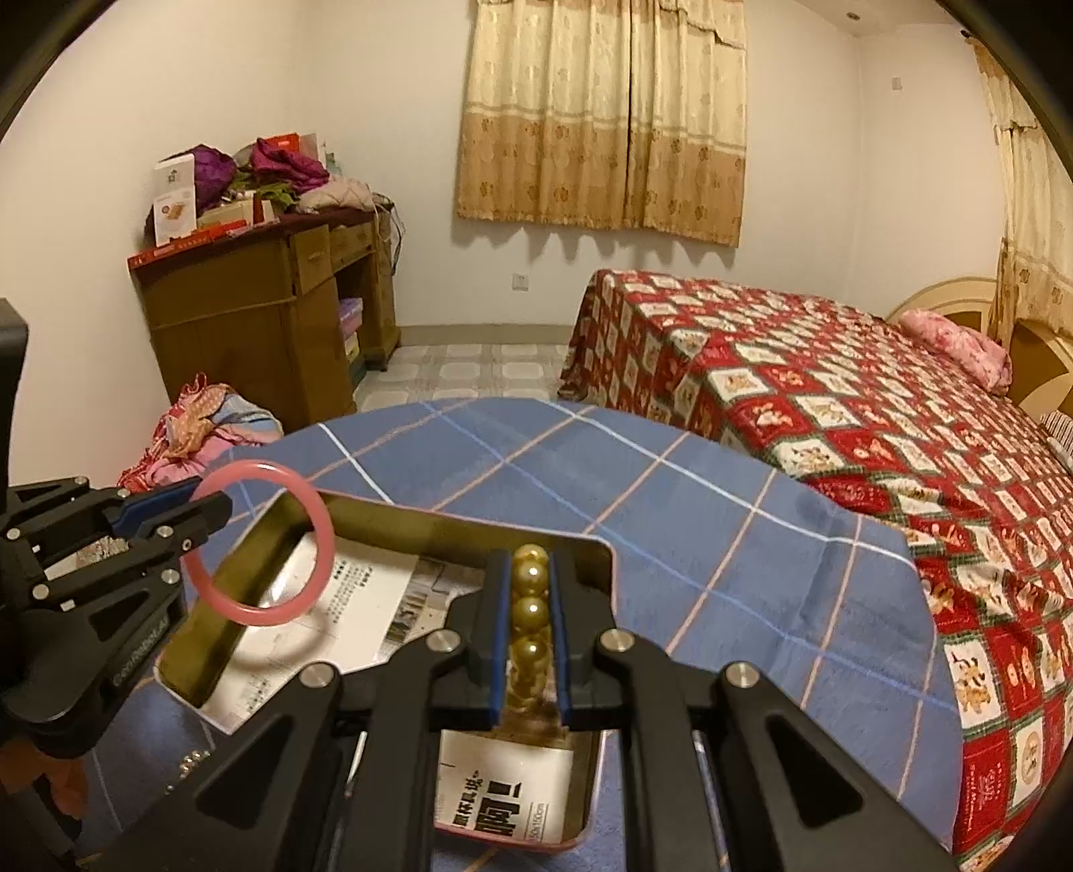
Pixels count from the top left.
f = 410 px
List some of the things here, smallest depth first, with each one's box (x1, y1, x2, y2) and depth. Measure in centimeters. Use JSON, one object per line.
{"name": "rectangular metal tray", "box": [156, 493, 615, 851], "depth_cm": 22.2}
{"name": "blue plaid tablecloth", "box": [80, 398, 962, 872], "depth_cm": 25.0}
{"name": "wooden desk", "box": [131, 209, 398, 432], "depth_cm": 88.2}
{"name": "purple cloth", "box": [250, 138, 329, 195], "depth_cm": 91.6}

